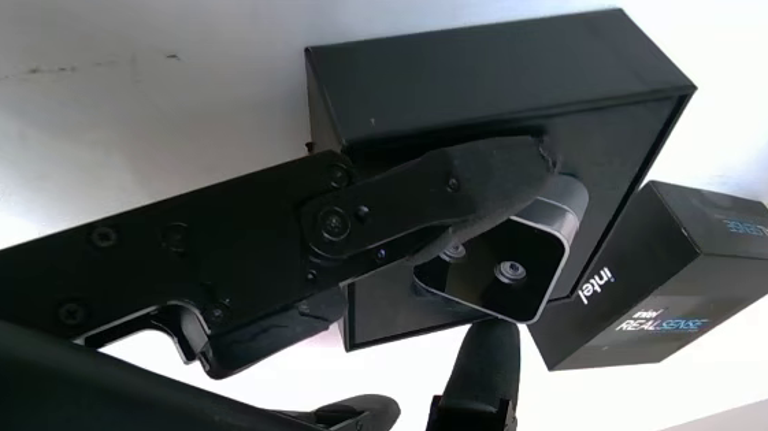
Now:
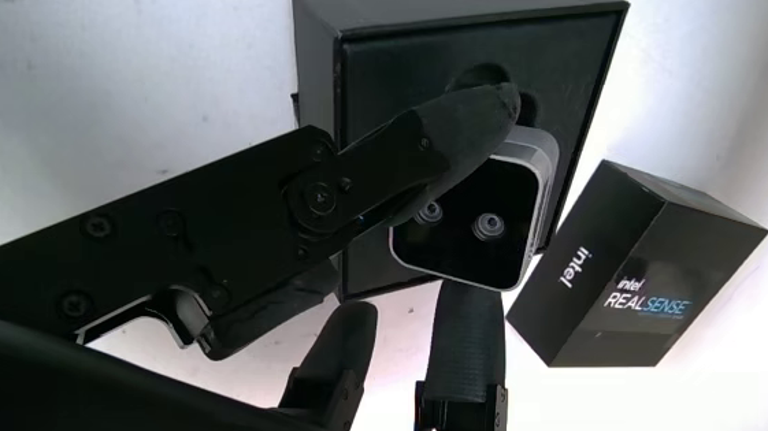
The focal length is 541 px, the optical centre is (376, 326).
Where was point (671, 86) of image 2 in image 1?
[748, 110]
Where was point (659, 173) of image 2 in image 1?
[711, 187]
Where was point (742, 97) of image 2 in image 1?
out of view
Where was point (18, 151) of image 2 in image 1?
[15, 200]
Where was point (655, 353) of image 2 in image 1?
[661, 356]
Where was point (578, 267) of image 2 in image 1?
[598, 286]
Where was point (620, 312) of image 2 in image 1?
[632, 332]
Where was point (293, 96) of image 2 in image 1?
[308, 145]
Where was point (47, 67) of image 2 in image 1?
[38, 128]
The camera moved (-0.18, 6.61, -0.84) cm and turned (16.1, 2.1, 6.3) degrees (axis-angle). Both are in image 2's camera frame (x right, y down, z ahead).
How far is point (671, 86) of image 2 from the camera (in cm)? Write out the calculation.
In image 1: (748, 110)
Lens distortion: small
With the camera's turn undone = (748, 110) rotated by (-16.1, -2.1, -6.3) degrees = (678, 241)
Shift in y = 241 - 86 = 155 px
Pixels from centre = 241 - 326 = -85 px
Depth = (focal length × move down - pixels from centre × move ahead) / shift = (541 × 6.61 - (-85) × (-0.84)) / 155 = (3576.01 - 71.4) / 155 = 3504.61 / 155 = 22.6 cm
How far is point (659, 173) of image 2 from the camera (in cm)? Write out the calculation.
In image 1: (711, 187)
Lens distortion: small
With the camera's turn undone = (711, 187) rotated by (-16.1, -2.1, -6.3) degrees = (664, 310)
Shift in y = 310 - 173 = 137 px
Pixels from centre = 310 - 326 = -16 px
Depth = (focal length × move down - pixels from centre × move ahead) / shift = (541 × 6.61 - (-16) × (-0.84)) / 137 = (3576.01 - 13.44) / 137 = 3562.57 / 137 = 26.0 cm
